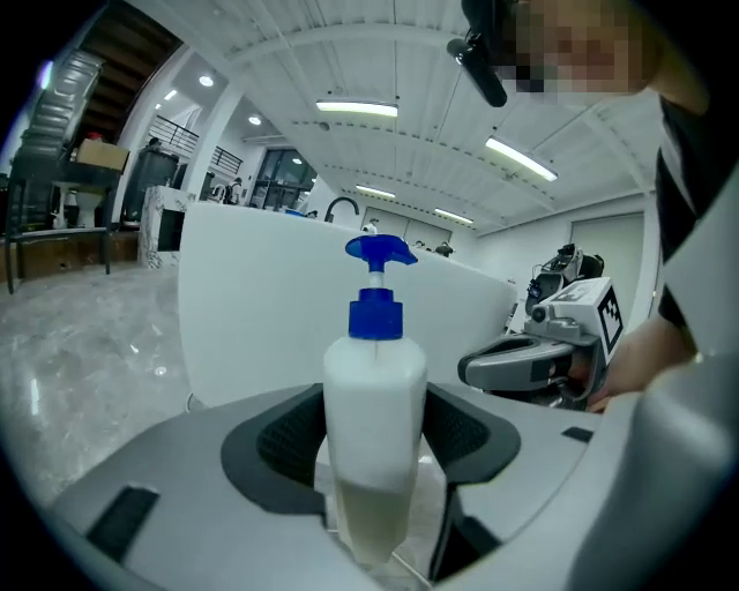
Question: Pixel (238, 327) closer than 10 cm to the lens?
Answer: No.

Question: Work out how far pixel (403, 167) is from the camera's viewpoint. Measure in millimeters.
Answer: Estimated at 3513 mm.

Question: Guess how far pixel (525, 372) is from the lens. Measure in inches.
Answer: About 4.2 in from the camera.

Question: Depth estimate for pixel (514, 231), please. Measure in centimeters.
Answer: Estimated at 382.0 cm.

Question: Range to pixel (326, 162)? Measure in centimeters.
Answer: It's roughly 403.6 cm from the lens.

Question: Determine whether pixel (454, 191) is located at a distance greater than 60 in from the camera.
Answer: Yes.

